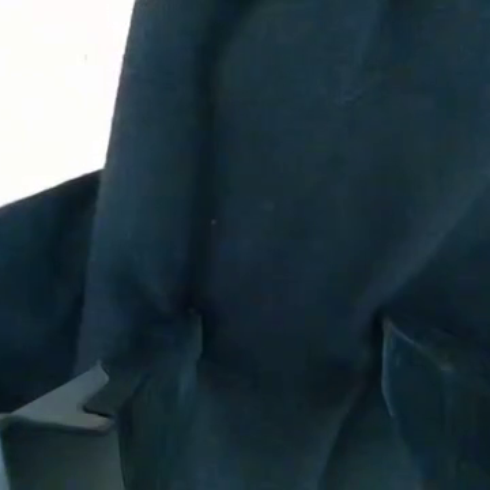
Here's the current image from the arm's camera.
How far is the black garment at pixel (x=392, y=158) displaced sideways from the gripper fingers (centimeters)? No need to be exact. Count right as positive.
+2
